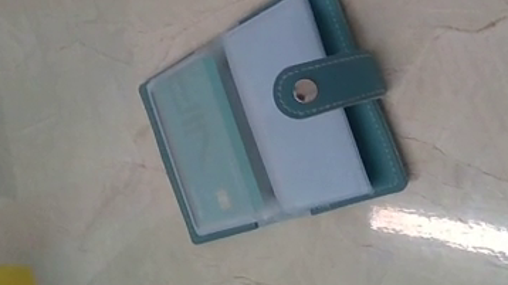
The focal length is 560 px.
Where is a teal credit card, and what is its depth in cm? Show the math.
Position in the image: (223, 196)
Opposite edges: (177, 66), (233, 225)
Apparent size = √((233 - 177)² + (225 - 66)²) = 169 px
Physical size ≈ 9.4 cm
Distance from the camera = focal length · physical size / apparent size = 560 · 9.4 / 169 = 31.1 cm
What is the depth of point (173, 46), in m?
0.330
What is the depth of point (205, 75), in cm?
30.1
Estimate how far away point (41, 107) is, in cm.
43.6
